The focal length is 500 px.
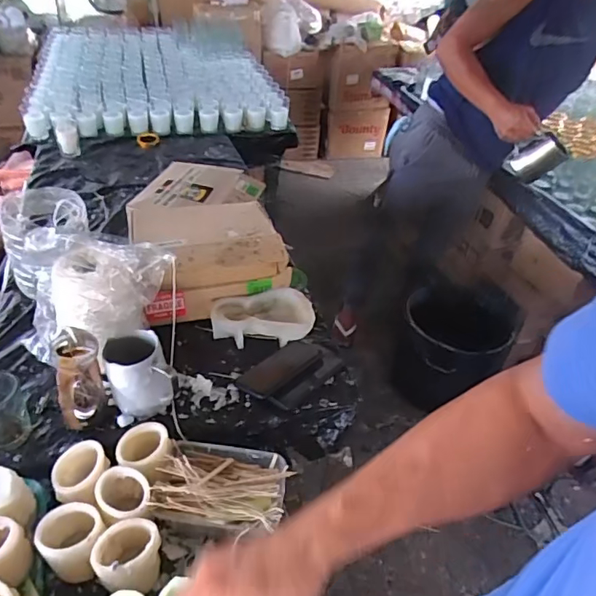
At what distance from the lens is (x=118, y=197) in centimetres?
125.2

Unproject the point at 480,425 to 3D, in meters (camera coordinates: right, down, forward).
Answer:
(0.147, 0.104, 0.415)

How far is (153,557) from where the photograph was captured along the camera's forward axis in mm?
573

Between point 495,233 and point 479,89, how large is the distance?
615 millimetres

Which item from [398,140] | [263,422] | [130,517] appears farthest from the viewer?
[398,140]

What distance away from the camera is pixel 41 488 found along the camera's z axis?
2.169ft

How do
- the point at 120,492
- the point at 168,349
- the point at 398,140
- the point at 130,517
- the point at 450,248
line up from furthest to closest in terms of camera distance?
the point at 450,248 → the point at 398,140 → the point at 168,349 → the point at 120,492 → the point at 130,517

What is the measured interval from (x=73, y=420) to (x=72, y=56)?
1600 mm

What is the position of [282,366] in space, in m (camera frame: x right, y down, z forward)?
(-0.028, 0.117, 0.859)

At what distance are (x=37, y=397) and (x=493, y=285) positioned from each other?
5.170 ft

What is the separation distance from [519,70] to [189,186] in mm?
993

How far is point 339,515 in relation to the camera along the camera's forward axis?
0.40 metres

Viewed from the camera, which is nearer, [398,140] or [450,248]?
[398,140]

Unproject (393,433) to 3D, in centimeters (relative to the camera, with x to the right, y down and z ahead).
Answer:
(31.7, 45.2, 168.8)

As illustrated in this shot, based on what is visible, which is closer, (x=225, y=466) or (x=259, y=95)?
(x=225, y=466)

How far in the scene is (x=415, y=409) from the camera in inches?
69.32

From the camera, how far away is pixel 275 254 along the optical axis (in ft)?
2.78

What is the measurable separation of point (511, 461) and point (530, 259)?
1408 mm

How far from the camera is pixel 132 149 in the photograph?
145.2cm

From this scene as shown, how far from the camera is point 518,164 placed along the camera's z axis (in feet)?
4.50

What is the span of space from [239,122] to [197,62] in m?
0.51

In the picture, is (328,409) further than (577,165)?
No

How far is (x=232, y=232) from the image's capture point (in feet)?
2.95
